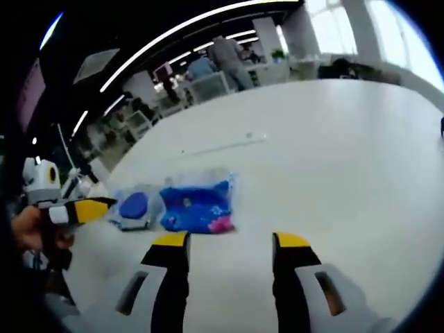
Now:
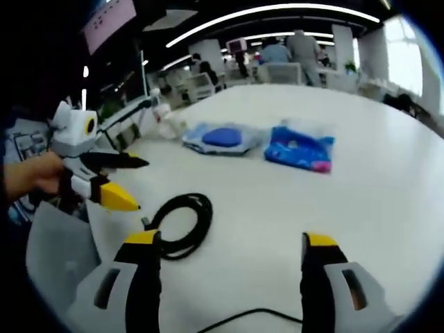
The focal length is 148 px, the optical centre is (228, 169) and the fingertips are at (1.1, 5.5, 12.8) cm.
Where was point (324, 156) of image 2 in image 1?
[222, 208]
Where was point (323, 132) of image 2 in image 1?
[217, 176]
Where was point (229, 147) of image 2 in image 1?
[138, 218]
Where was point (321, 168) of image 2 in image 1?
[220, 227]
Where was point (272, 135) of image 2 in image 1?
[163, 199]
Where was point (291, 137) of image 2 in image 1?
[182, 195]
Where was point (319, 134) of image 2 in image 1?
[213, 179]
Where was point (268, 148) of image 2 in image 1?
[164, 214]
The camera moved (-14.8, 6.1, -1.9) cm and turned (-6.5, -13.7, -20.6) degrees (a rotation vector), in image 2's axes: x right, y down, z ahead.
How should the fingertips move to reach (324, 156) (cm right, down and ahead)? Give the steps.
Match in image 1: (222, 208)
Lens distortion: too large to triangulate
Estimated depth ≈ 22.8 cm
Right of the camera ≈ 17.5 cm
Down from the camera ≈ -2.4 cm
Offset = (right, down, depth) - fingertips = (17.5, -2.4, 22.8) - (1.1, 5.5, 12.8) = (16.4, -7.9, 10.0) cm
Between the fingers? no
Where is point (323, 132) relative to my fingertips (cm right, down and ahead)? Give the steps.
Match in image 1: (217, 176)
Lens distortion: too large to triangulate
Estimated depth ≈ 23.9 cm
Right of the camera ≈ 18.6 cm
Down from the camera ≈ -7.2 cm
Offset = (right, down, depth) - fingertips = (18.6, -7.2, 23.9) - (1.1, 5.5, 12.8) = (17.5, -12.7, 11.1) cm
Between the fingers? no
